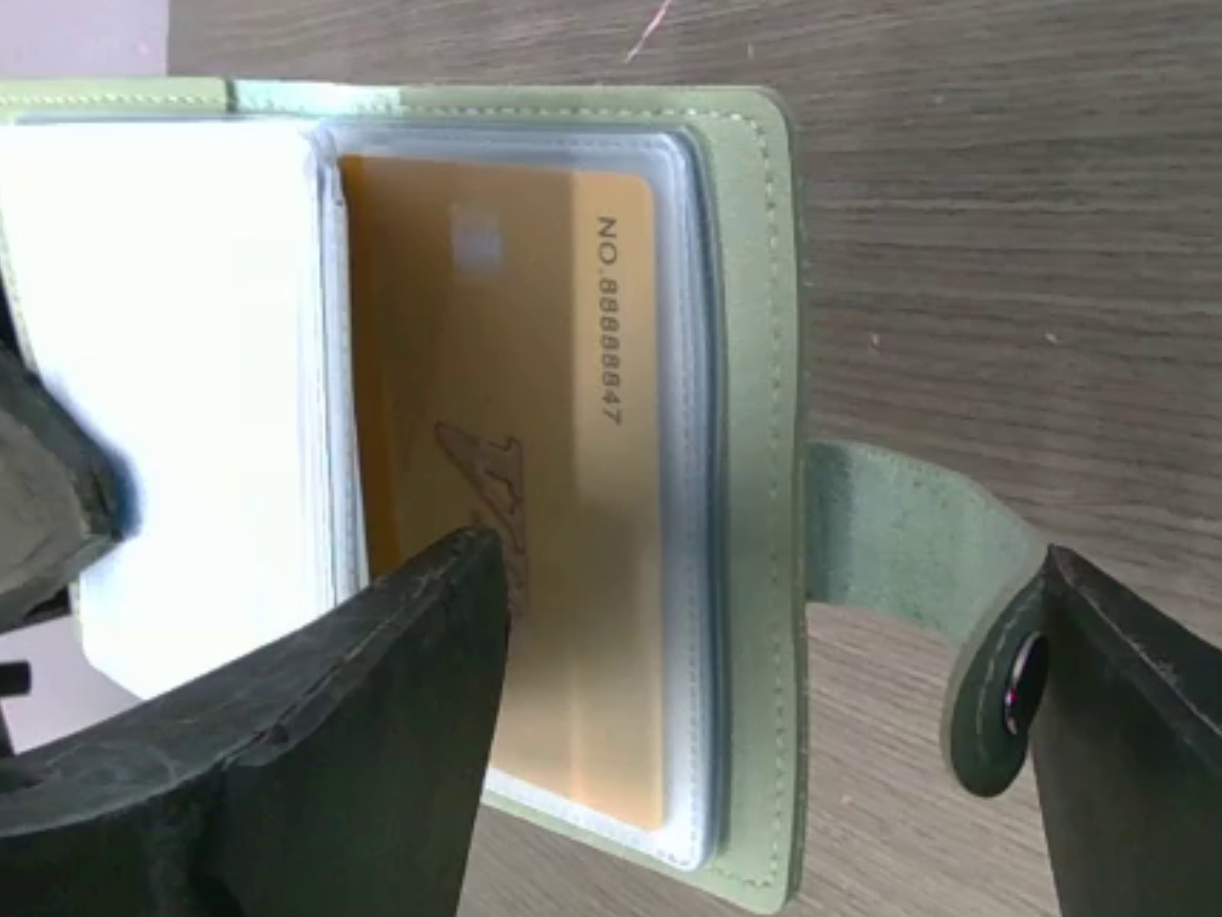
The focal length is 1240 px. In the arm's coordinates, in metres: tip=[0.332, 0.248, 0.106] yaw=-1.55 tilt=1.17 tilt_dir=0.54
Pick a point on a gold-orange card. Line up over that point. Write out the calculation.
Gold-orange card: at (503, 255)
Where the gripper would land: (758, 569)
Offset right in the image ≈ -0.020 m
Offset up in the image ≈ 0.038 m
Image right, in the arm's axes = (cos(yaw), sin(yaw)) = (cos(-1.55), sin(-1.55)) = (0.021, -1.000)
Image up, in the arm's axes = (-sin(yaw), cos(yaw)) = (1.000, 0.021)
Move = offset right × image right + offset up × image up = -0.020 × (0.021, -1.000) + 0.038 × (1.000, 0.021) = (0.038, 0.021) m
Target = tip + move = (0.332, 0.248) + (0.038, 0.021) = (0.370, 0.269) m
Distance to move = √(0.038² + 0.021²) = 0.043 m
Lined up before the move (within 0.02 m)? 0.043 ≥ 0.02, so no
